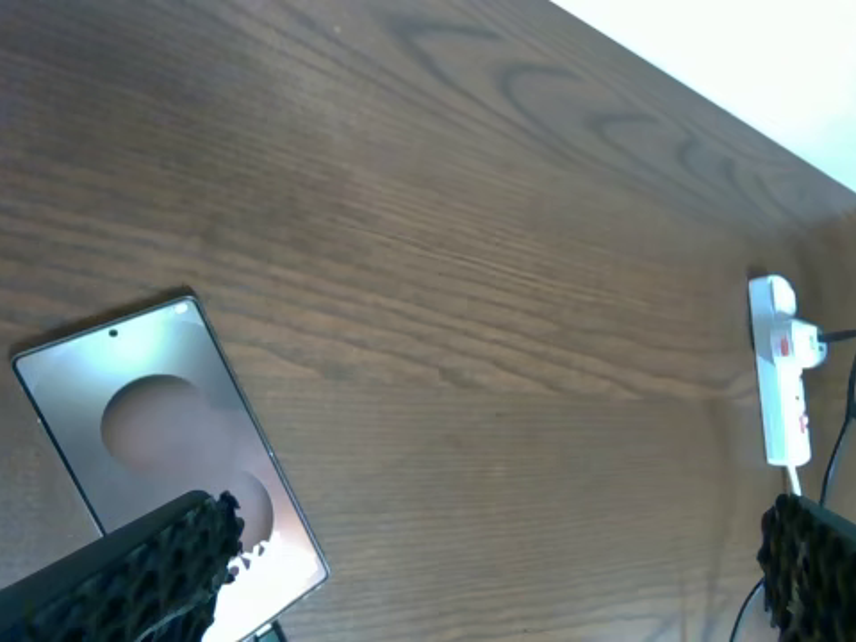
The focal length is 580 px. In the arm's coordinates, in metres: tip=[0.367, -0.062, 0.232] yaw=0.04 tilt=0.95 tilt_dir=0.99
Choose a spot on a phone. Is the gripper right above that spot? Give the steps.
Phone: at (129, 384)
Where the gripper would land: (180, 492)
Offset right in the picture ≈ -0.029 m
Offset up in the picture ≈ 0.047 m
Picture right, in the arm's axes = (cos(yaw), sin(yaw)) = (cos(0.04), sin(0.04)) = (0.999, 0.040)
Picture up, in the arm's axes = (-sin(yaw), cos(yaw)) = (-0.040, 0.999)
Move = offset right × picture right + offset up × picture up = -0.029 × (0.999, 0.040) + 0.047 × (-0.040, 0.999) = (-0.031, 0.046) m
Target = tip + move = (0.367, -0.062) + (-0.031, 0.046) = (0.336, -0.016) m
Length of the move = √((-0.031)² + 0.046²) = 0.055 m
Lined up (within 0.02 m)? 0.055 ≥ 0.02, so no
